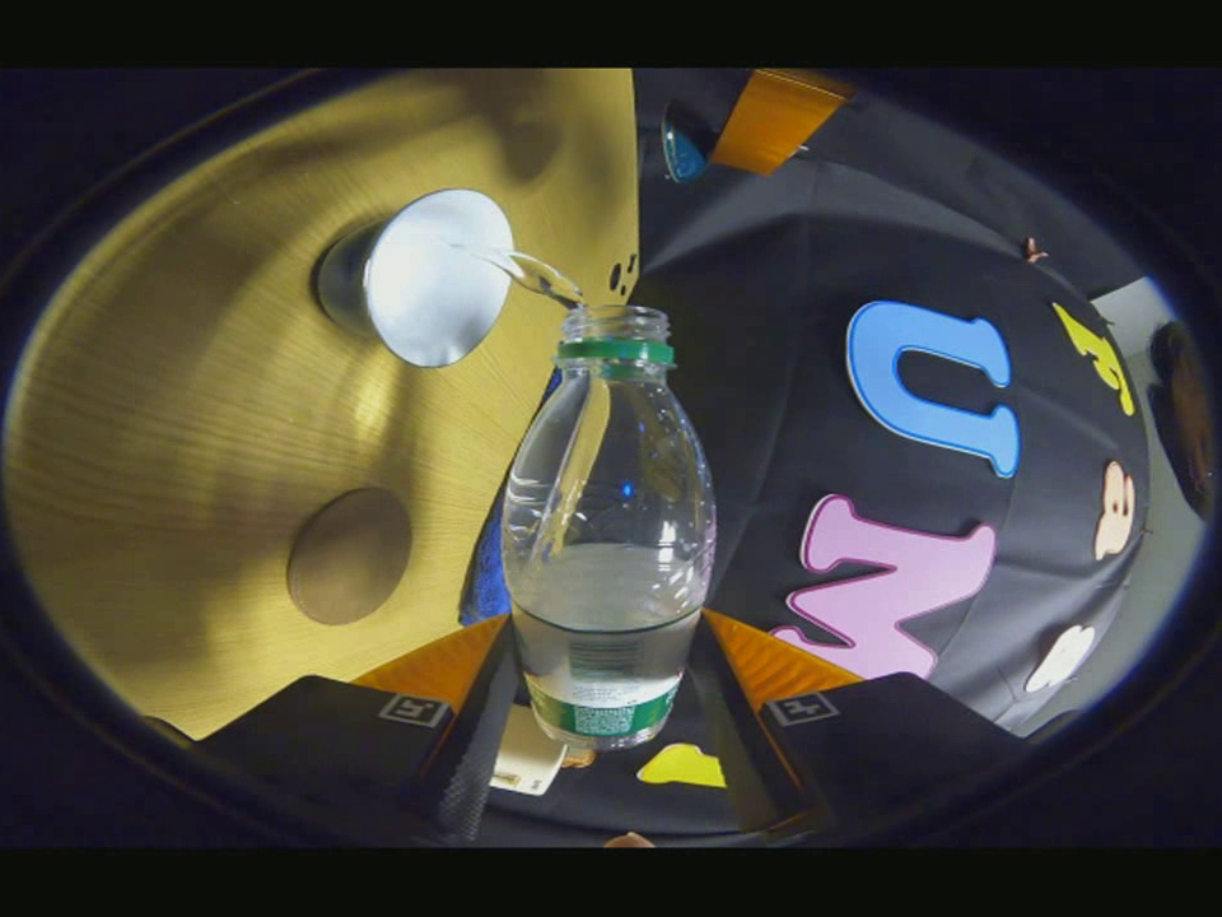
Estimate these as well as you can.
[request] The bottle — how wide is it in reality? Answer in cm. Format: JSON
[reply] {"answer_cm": 5.8}
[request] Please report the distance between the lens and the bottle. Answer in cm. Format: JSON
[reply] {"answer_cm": 9.8}
